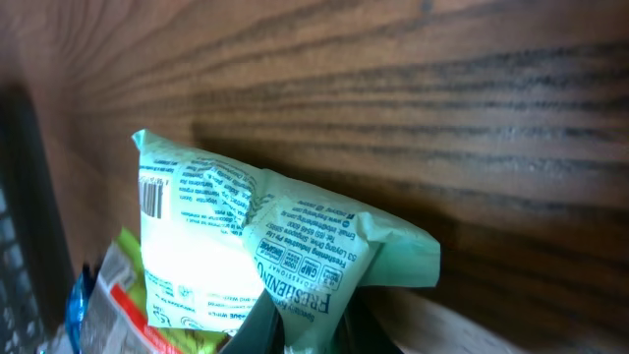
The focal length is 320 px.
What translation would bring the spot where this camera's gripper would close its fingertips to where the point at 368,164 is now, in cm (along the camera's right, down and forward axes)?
(1.7, -3.8, 0.2)

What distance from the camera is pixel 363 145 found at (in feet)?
0.32

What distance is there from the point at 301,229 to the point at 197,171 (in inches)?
1.68

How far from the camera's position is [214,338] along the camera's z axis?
0.554 feet

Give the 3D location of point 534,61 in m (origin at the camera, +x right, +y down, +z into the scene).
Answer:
(0.046, -0.024, 0.065)

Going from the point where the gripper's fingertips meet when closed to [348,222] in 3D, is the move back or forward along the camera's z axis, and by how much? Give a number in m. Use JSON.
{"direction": "back", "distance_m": 0.018}

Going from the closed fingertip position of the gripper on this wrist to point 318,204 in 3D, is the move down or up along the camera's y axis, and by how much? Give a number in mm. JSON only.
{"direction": "up", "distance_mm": 27}

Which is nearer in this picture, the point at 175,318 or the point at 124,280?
the point at 175,318

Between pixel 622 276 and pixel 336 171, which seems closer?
pixel 622 276

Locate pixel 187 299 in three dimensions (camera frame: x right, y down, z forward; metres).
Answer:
(-0.042, 0.042, 0.107)

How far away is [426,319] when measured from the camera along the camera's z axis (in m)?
0.10

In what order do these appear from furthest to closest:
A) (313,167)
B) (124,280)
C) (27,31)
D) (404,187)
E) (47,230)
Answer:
(47,230), (27,31), (124,280), (313,167), (404,187)

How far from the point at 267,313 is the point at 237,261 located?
30 mm

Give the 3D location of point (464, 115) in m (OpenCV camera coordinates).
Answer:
(0.037, -0.014, 0.076)

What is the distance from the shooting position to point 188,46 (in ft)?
0.47

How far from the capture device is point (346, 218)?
0.08m

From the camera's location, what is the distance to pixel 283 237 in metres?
0.08

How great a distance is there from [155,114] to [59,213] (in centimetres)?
34.0

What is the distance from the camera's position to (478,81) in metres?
0.07

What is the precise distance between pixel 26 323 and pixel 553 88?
0.57 m

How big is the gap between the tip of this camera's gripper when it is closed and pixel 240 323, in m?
0.03

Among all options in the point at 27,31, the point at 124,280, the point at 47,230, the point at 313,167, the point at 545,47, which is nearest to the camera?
the point at 545,47

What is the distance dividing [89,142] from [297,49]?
0.24 m

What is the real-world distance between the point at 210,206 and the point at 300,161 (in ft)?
0.11

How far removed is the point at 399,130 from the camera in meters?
0.09

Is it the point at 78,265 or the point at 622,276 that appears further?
the point at 78,265

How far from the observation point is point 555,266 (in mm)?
71
